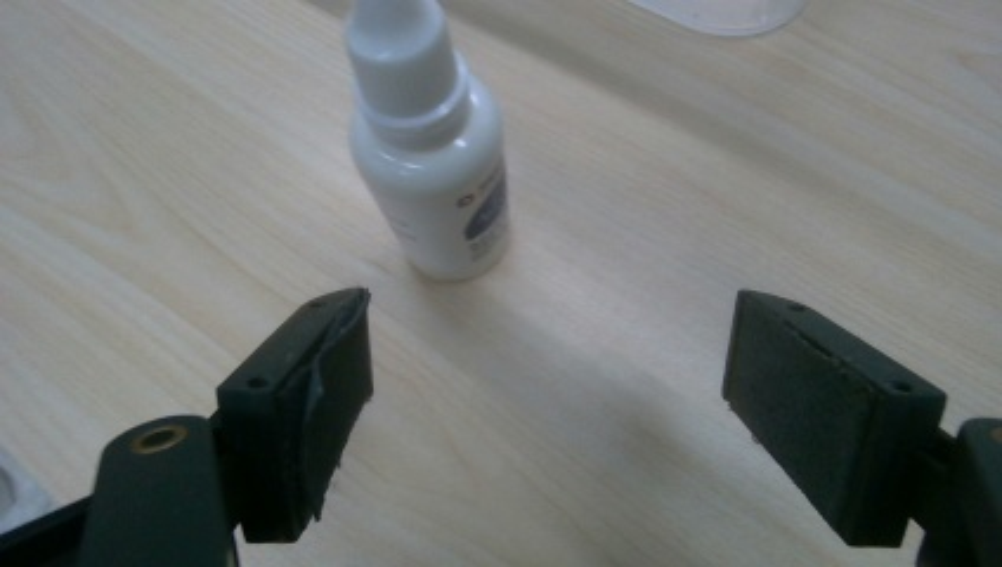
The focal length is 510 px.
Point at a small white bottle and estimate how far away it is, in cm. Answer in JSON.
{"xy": [426, 124], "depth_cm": 8.8}
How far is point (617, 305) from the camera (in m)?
0.14
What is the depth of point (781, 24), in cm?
16.5
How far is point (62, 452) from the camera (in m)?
0.13
